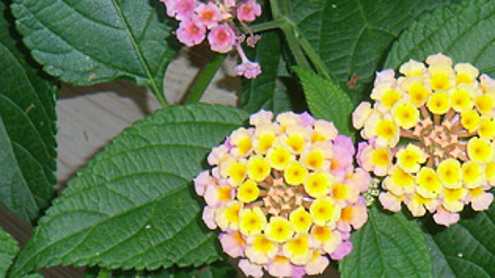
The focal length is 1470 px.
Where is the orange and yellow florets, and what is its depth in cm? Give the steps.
Location: (285, 195)
Endpoints: (280, 113), (289, 277)
Span in pixels = sqrt((289 - 280)**2 + (277 - 113)**2) = 164 px
Physical span ~ 3.6 cm
Distance = focal length * physical span / span in pixels = 1470 * 3.6 / 164 = 32.3 cm
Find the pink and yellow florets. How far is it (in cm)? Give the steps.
Location: (437, 137)
Endpoints: (390, 69), (481, 209)
Span in pixels = sqrt((481 - 390)**2 + (209 - 69)**2) = 167 px
Physical span ~ 3.7 cm
Distance = focal length * physical span / span in pixels = 1470 * 3.7 / 167 = 32.6 cm
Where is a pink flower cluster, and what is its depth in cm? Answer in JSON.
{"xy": [212, 11], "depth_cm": 35.5}
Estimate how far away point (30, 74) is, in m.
0.398
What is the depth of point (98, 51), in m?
0.374
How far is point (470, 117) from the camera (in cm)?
32.3
